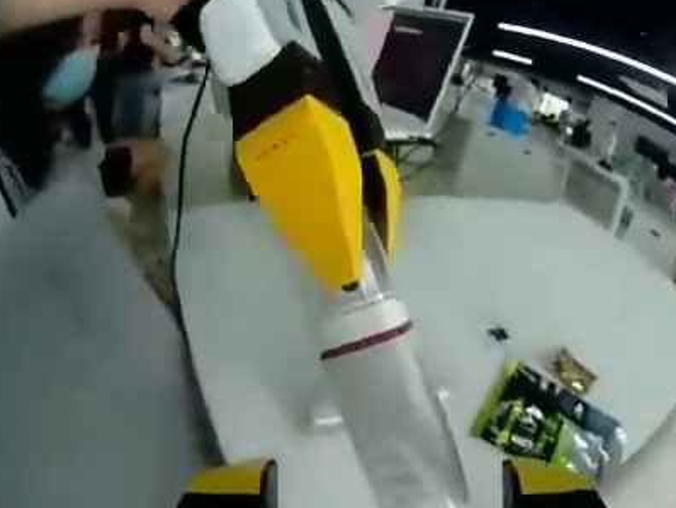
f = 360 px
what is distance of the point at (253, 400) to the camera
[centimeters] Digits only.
25.5
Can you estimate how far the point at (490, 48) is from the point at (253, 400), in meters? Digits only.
5.935
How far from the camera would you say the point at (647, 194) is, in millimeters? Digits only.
2958
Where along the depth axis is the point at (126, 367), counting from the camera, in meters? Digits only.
0.206
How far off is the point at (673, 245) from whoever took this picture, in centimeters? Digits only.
152.6
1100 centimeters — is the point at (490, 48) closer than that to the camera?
Yes
